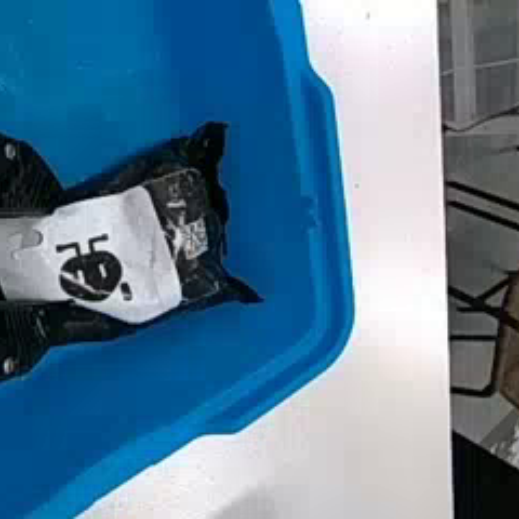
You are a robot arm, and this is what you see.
(1) What distance is the white label at (85,254) from the camera at? A rough figure will do.
Solution: 0.17 m.
(2) is the white label at (85,254) over 0.07 m wide
Answer yes or no.
Solution: No.
(3) Can you estimate how long the white label at (85,254) is? A rough figure will do.
Solution: 0.06 m.
